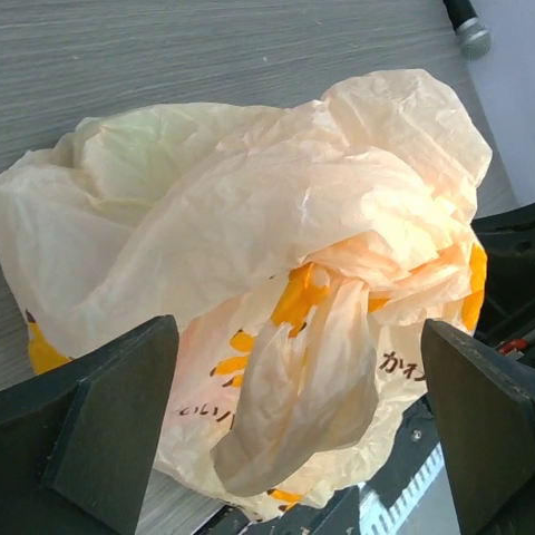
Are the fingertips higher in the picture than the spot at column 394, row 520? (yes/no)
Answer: yes
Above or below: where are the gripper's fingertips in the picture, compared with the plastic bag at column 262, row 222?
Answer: below
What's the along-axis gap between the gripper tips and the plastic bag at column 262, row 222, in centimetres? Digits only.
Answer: 2.8
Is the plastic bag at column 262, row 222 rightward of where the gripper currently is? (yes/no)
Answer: no
